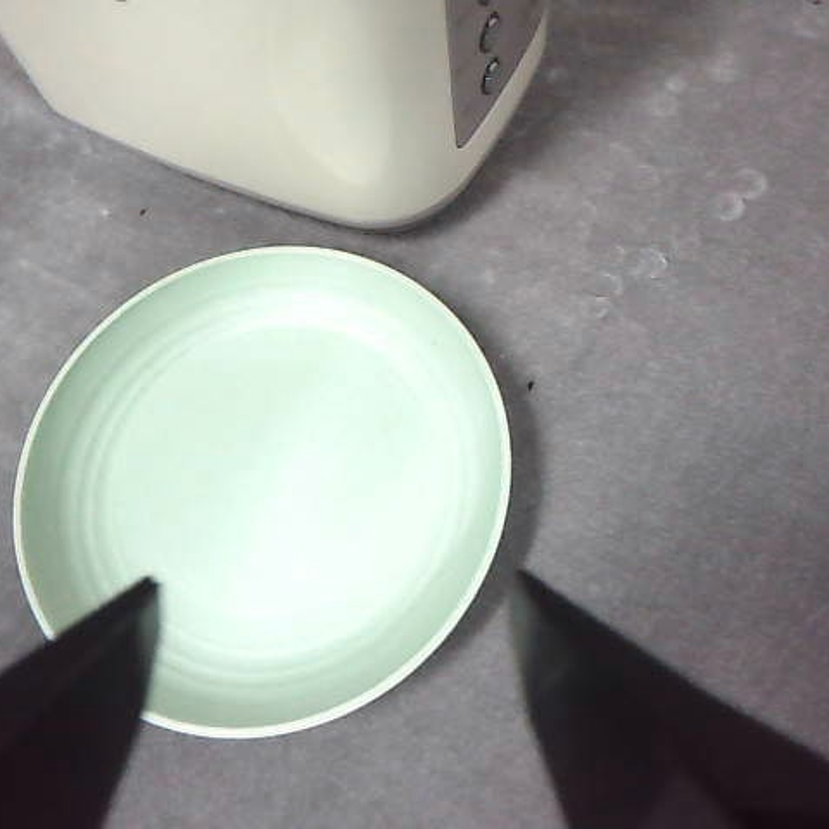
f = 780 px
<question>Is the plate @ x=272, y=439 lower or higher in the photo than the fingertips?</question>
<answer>higher</answer>
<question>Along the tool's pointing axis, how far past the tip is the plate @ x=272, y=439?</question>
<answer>roughly 202 millimeters</answer>
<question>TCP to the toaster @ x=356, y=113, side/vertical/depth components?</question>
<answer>8 millimeters right, 71 millimeters up, 199 millimeters forward</answer>
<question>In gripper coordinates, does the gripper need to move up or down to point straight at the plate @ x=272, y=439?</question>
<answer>down</answer>
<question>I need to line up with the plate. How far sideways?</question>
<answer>27 millimeters left</answer>
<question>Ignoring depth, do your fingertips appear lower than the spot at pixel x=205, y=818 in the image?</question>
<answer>no</answer>
